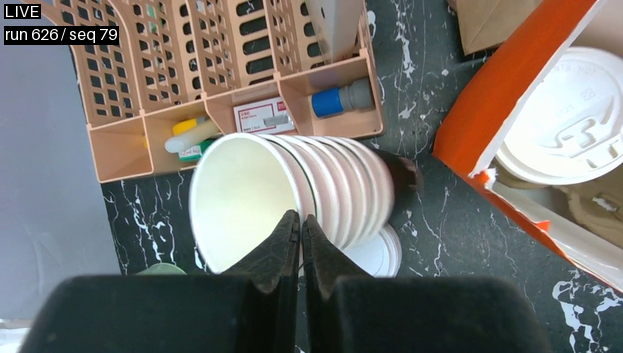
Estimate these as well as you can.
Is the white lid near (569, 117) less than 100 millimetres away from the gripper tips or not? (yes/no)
no
